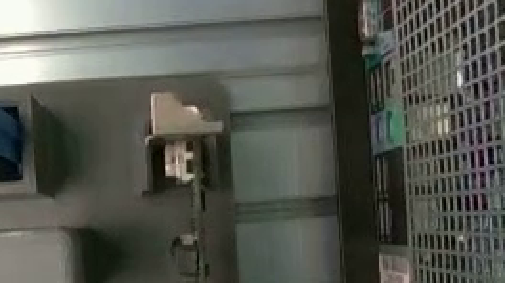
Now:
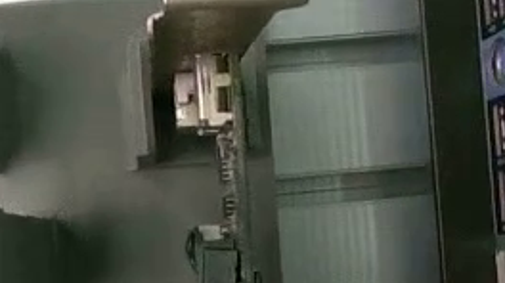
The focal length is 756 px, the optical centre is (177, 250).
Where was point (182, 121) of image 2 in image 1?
[168, 172]
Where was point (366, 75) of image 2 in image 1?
[299, 133]
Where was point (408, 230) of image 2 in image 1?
[324, 239]
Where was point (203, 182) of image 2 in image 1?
[182, 206]
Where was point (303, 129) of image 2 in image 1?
[254, 169]
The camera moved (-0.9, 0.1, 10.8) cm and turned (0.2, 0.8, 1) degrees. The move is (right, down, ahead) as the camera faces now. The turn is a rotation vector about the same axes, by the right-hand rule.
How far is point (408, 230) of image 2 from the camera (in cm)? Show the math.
Same point in image 1: (324, 239)
Lens distortion: small
Corrected for the turn = (324, 239) rotated by (-0.2, -0.8, -1) degrees = (313, 239)
Disparity in x = 313 - 408 = -95 px
Pixels from centre = 313 - 177 = 136 px
Depth = (focal length * move right - pixels from centre * move ahead) / disparity = (756 * (-0.9) - 136 * 10.8) / (-95) = (-680.4 - 1468.8) / (-95) = -2149.2 / (-95) = 22.6 cm
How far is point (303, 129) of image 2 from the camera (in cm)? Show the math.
Same point in image 1: (254, 169)
Lens distortion: small
Corrected for the turn = (254, 169) rotated by (-0.2, -0.8, -1) degrees = (242, 171)
Disparity in x = 242 - 303 = -61 px
Pixels from centre = 242 - 177 = 65 px
Depth = (focal length * move right - pixels from centre * move ahead) / disparity = (756 * (-0.9) - 65 * 10.8) / (-61) = (-680.4 - 702) / (-61) = -1382.4 / (-61) = 22.7 cm
